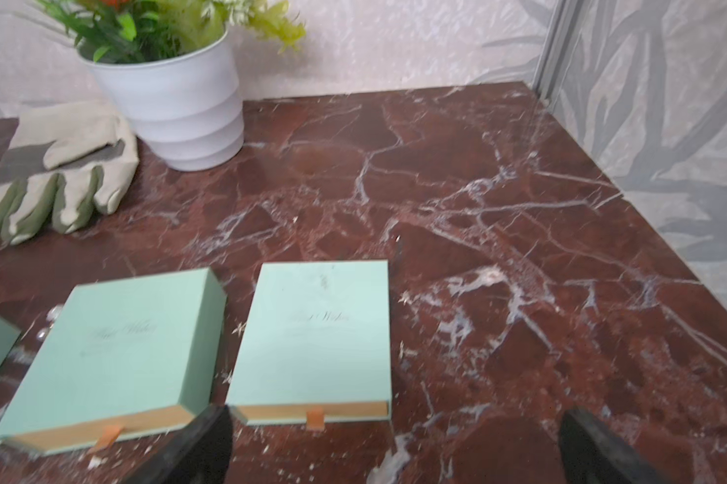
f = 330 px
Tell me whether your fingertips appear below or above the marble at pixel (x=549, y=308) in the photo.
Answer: Below.
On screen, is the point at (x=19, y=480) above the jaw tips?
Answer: No.
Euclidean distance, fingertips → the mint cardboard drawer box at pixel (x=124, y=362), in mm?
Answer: 191 mm.
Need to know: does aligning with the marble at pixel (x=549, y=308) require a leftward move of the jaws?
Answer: No.
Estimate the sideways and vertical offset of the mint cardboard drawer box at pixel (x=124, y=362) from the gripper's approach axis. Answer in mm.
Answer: Left: 160 mm / down: 66 mm.
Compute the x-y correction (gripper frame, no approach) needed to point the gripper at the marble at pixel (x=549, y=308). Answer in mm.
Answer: Right: 123 mm / down: 84 mm.
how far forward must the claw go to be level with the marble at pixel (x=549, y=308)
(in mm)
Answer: 150 mm.
